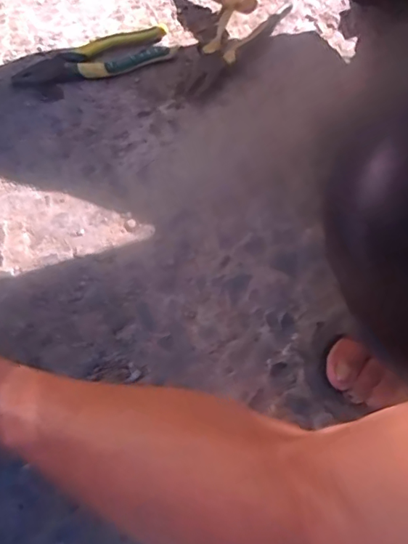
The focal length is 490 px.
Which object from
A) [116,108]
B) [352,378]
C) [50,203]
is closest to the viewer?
[352,378]

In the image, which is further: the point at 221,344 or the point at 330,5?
the point at 330,5

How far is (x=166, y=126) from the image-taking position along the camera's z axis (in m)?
0.565

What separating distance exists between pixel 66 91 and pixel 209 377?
376 mm

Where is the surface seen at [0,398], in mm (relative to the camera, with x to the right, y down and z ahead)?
(-126, 77, 301)

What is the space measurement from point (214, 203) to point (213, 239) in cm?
4.2

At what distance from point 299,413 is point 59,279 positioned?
0.272 meters

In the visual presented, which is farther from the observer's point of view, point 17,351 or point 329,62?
point 329,62

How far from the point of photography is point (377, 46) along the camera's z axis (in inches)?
24.76

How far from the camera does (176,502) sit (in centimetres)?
24.3

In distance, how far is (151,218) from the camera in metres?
0.532

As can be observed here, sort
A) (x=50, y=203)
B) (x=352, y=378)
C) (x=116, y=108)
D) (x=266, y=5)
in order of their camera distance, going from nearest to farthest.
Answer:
(x=352, y=378), (x=50, y=203), (x=116, y=108), (x=266, y=5)

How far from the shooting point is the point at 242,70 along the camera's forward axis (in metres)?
0.597

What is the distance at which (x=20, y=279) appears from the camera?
0.491 metres

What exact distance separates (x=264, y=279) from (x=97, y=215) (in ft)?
0.630

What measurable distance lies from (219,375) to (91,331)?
13.3cm

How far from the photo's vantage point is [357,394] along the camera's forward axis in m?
0.475

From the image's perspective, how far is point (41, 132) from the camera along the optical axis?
0.556 metres

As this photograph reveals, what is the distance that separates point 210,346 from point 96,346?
11.4 centimetres

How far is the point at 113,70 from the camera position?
1.935 ft

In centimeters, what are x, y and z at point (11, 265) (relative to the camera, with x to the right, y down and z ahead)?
(-20.0, -0.8, 49.6)

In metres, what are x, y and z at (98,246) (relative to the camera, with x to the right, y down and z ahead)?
(-0.113, -0.028, 0.514)

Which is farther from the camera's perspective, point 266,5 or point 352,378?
point 266,5
